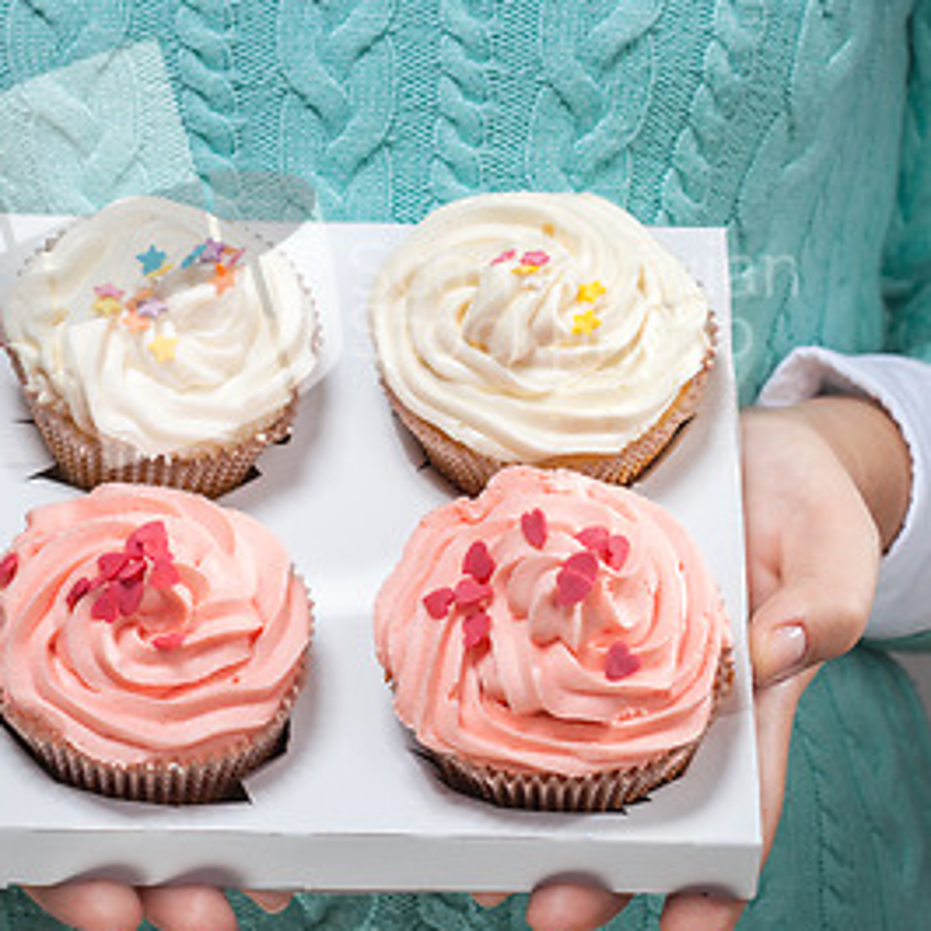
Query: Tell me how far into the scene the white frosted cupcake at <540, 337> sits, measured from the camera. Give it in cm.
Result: About 72.1 centimeters from the camera.
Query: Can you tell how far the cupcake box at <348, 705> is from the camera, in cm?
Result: About 68.7 centimeters from the camera.
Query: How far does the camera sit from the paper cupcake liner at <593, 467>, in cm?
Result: The camera is 71.6 centimeters from the paper cupcake liner at <593, 467>.
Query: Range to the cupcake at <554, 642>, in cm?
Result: 67.9 centimeters from the camera.
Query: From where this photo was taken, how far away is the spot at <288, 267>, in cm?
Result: 73.2 centimeters from the camera.
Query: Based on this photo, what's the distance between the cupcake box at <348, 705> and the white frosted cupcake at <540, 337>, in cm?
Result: Approximately 9.4 centimeters.
